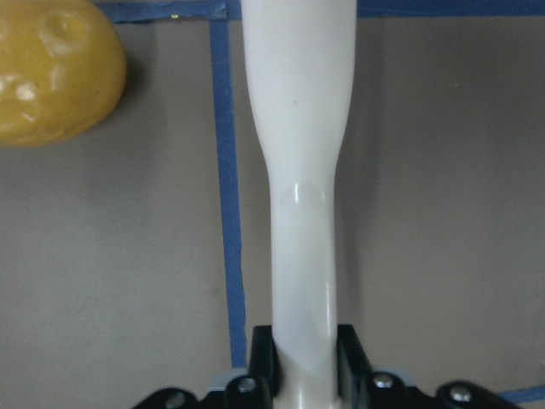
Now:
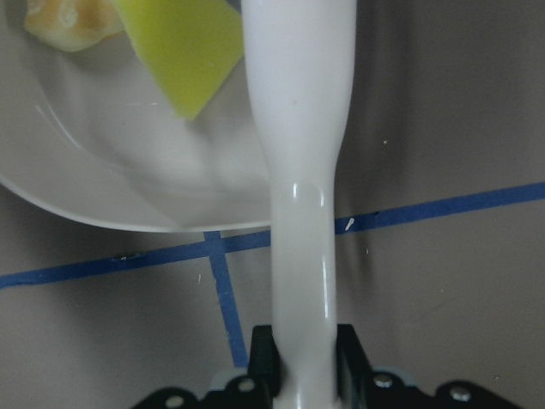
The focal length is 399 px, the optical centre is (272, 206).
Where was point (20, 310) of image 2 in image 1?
out of view
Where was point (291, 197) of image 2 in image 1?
moved
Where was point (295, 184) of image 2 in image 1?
moved
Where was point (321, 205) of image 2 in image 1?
moved
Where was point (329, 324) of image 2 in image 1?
moved
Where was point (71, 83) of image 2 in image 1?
out of view
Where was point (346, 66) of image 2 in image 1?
moved
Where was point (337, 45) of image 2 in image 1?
moved
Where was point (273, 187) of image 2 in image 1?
moved
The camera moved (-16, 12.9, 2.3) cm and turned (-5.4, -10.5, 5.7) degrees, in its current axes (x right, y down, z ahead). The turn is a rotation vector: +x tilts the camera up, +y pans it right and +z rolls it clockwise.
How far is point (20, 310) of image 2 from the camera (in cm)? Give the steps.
Same point in image 1: out of view, so can't triangulate
Depth ≈ 25.7 cm
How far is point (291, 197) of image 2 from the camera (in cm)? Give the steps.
Same point in image 1: it moved, so can't triangulate
Depth ≈ 14.0 cm
